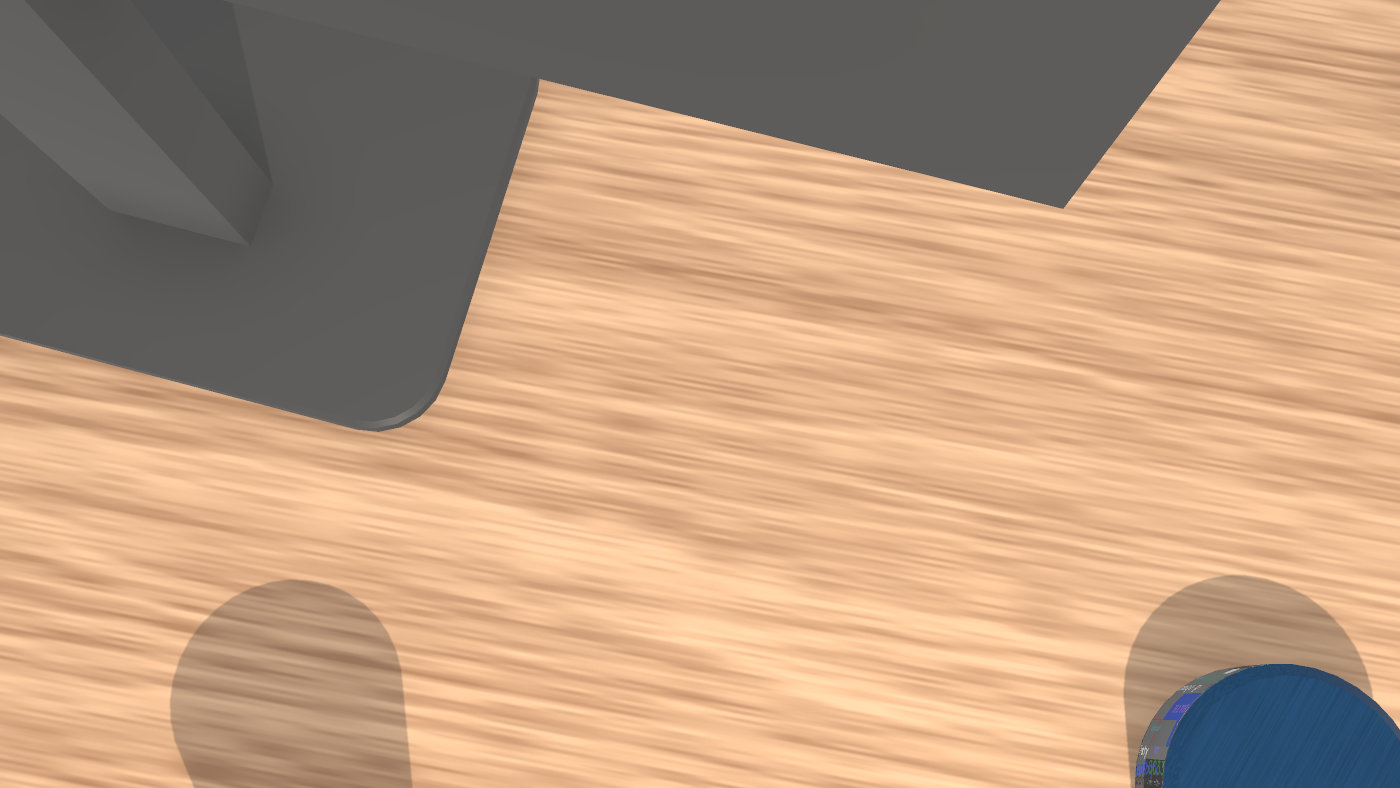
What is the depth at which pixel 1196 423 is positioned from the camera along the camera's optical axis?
0.48 meters

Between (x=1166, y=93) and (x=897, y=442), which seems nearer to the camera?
(x=897, y=442)

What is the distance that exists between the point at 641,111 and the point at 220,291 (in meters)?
0.17

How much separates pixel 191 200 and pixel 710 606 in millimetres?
227

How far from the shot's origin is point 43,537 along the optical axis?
1.520ft

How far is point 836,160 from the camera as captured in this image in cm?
50.2

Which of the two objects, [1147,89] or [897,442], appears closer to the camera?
[1147,89]

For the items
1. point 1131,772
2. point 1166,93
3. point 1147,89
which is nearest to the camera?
point 1147,89

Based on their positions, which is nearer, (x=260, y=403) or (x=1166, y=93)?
(x=260, y=403)

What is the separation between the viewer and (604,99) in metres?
0.51

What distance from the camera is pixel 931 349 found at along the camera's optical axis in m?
0.48

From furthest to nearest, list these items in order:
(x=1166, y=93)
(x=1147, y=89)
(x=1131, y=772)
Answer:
(x=1166, y=93) > (x=1131, y=772) > (x=1147, y=89)

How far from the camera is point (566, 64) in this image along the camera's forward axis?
0.33 meters

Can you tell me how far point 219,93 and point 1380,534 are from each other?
459 millimetres

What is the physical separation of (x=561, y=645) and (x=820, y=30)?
252mm

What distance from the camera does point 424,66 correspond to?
1.635 feet

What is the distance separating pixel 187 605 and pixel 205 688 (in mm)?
30

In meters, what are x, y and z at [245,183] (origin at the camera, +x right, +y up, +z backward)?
(-0.161, 0.075, -0.462)

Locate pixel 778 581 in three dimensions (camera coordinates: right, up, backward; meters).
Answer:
(0.028, -0.067, -0.463)

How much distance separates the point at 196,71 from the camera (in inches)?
19.55

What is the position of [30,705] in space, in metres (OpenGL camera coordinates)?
(-0.231, -0.107, -0.450)

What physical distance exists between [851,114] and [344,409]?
23.3cm

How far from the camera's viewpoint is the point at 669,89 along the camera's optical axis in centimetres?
33.0
